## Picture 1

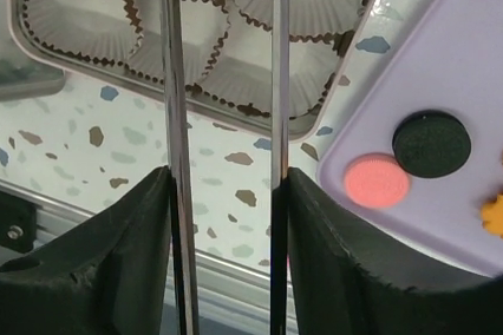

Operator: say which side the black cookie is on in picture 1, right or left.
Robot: Right.
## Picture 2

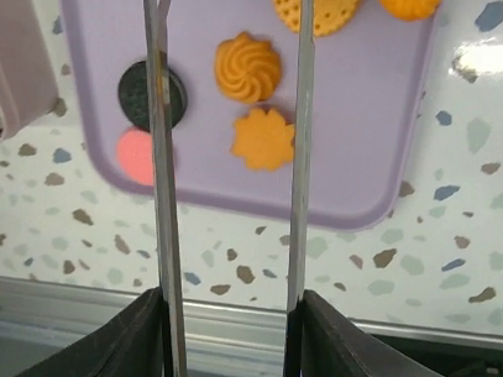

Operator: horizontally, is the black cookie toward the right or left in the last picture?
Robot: Left.
